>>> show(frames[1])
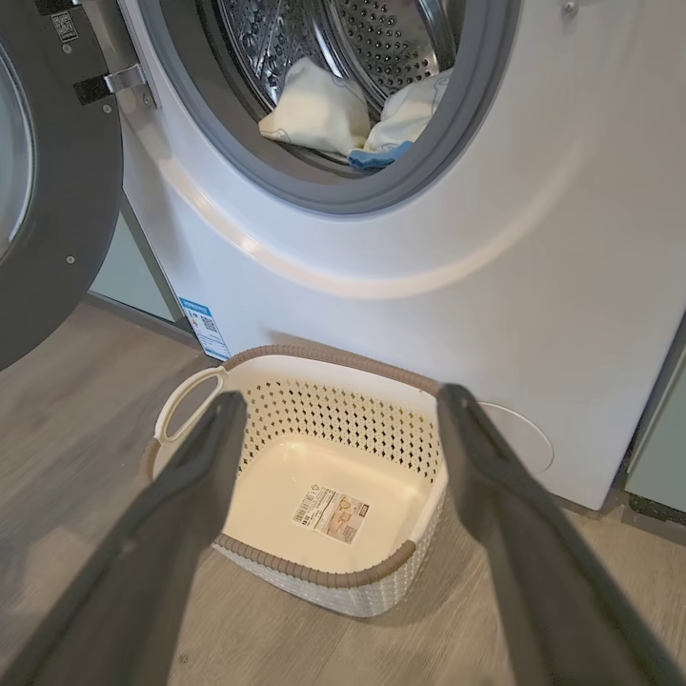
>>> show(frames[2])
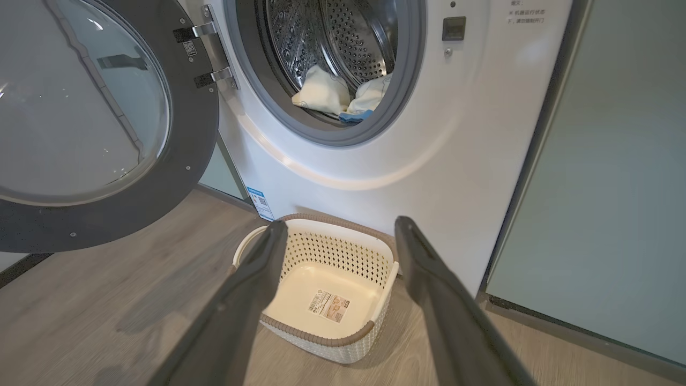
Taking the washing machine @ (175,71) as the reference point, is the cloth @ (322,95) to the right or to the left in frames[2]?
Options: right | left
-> right
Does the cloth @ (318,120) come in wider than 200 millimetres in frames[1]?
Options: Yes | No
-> No
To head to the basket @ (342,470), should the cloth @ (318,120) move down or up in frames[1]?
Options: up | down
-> down
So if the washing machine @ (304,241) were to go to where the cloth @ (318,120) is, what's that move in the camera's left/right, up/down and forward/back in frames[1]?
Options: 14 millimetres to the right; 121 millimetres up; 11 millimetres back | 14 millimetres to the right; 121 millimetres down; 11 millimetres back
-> 14 millimetres to the right; 121 millimetres up; 11 millimetres back
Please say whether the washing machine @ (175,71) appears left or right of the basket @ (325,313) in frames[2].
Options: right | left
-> left
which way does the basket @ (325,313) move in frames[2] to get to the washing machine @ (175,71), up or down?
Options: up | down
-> up
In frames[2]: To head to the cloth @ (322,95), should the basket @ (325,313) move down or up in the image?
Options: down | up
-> up
